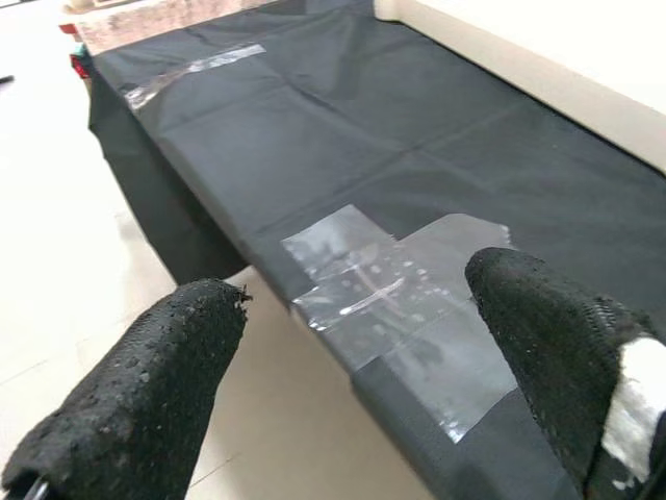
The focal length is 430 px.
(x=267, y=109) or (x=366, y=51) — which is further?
(x=366, y=51)

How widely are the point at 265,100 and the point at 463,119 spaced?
7.31 inches

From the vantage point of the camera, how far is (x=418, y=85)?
1.267 feet

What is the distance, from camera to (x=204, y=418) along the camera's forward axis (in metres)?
0.080

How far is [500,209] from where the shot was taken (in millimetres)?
250

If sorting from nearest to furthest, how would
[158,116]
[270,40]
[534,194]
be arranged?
[534,194] → [158,116] → [270,40]

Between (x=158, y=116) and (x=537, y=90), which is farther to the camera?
(x=158, y=116)

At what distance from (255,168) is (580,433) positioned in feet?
0.937

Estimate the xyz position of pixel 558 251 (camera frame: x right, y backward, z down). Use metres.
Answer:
(0.115, -0.221, -0.002)

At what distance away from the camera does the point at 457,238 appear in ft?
0.782

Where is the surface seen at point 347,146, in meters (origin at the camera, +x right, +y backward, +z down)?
(0.007, -0.324, -0.083)

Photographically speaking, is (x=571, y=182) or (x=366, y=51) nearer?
(x=571, y=182)

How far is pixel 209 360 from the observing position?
0.273 ft

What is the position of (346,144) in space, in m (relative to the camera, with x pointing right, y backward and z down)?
(0.006, -0.327, -0.085)

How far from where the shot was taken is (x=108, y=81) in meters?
0.509

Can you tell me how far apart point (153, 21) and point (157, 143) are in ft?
2.262

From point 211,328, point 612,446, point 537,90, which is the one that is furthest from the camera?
point 537,90

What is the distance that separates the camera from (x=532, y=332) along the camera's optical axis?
7.8cm

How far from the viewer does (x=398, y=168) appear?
296 millimetres

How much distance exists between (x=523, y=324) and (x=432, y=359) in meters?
0.111

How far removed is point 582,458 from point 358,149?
27.6 centimetres

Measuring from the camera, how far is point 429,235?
0.243 metres

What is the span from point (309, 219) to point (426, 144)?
4.41 inches
